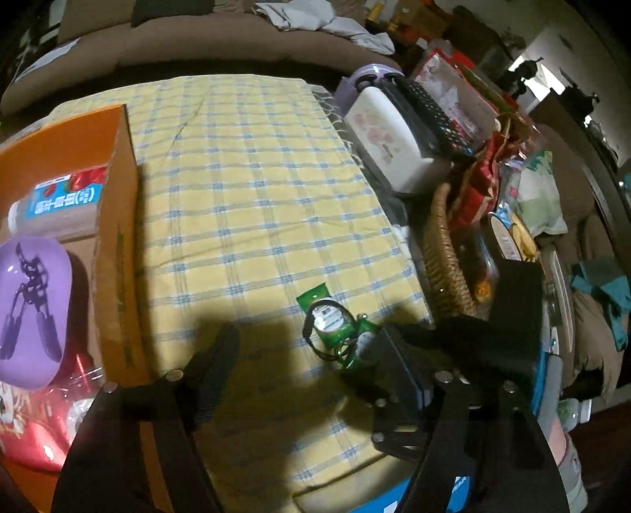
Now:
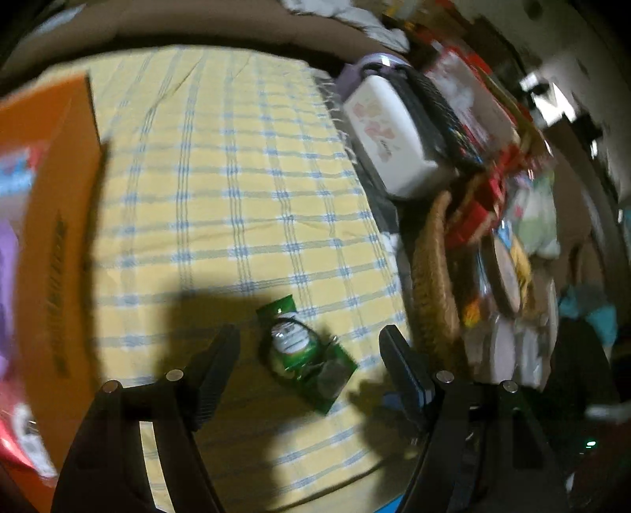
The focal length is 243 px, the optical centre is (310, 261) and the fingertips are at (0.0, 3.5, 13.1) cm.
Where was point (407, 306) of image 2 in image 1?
[423, 286]
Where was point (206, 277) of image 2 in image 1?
[250, 273]
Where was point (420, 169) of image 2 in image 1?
[419, 167]
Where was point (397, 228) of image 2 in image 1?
[406, 221]
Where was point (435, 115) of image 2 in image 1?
[427, 116]
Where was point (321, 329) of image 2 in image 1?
[352, 309]
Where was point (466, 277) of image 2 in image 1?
[473, 257]
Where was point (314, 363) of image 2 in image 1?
[349, 339]
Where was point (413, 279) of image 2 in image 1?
[425, 262]
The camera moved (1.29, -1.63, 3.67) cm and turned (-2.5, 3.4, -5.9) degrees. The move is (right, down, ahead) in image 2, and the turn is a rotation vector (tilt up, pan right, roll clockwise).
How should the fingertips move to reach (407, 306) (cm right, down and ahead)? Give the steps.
Match in image 1: (423, 286)
Lens distortion: small
Corrected for the turn = (423, 286) rotated by (2.5, -3.4, 5.9) degrees = (403, 285)
Disparity in y = 285 - 306 = -21 px
Pixels from centre = 285 - 261 = 24 px
Depth = (focal length * move down - pixels from centre * move ahead) / disparity = (243 * (-1.63) - 24 * 3.67) / (-21) = (-396.09 - 88.08) / (-21) = -484.17 / (-21) = 23.1 cm
Right of the camera: about 9.9 cm
Down from the camera: about 4.6 cm
From the fingertips = (right, down, depth) - fingertips = (9.9, 4.6, 23.1) - (0.0, 3.5, 13.1) = (9.9, 1.1, 10.0) cm
Between the fingers? no
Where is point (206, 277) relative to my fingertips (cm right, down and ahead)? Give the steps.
Match in image 1: (250, 273)
Lens distortion: too large to triangulate
Estimated depth: about 17.3 cm
Right of the camera: about -7.9 cm
Down from the camera: about 1.2 cm
From the fingertips = (right, down, depth) - fingertips = (-7.9, 1.2, 17.3) - (0.0, 3.5, 13.1) = (-7.9, -2.3, 4.2) cm
Between the fingers? no
